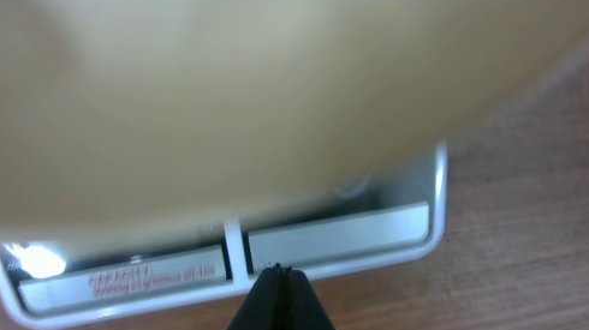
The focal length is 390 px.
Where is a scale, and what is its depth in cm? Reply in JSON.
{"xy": [64, 289], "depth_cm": 12.5}
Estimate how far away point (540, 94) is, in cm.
15.6
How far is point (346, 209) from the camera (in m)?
0.133
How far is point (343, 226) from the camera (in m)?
0.135
